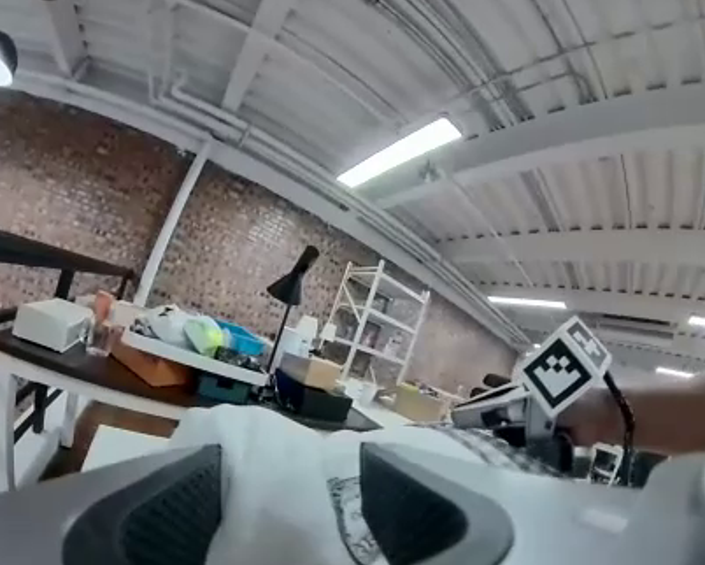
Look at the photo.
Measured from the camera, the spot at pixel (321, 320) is 130.3 inches away.
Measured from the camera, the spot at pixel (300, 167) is 106.9 inches away.
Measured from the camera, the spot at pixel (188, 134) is 90.6 inches away.
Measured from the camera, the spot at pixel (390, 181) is 118.1 inches away.
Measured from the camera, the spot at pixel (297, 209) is 123.4 inches away.
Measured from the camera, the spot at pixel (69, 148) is 63.4 inches away.
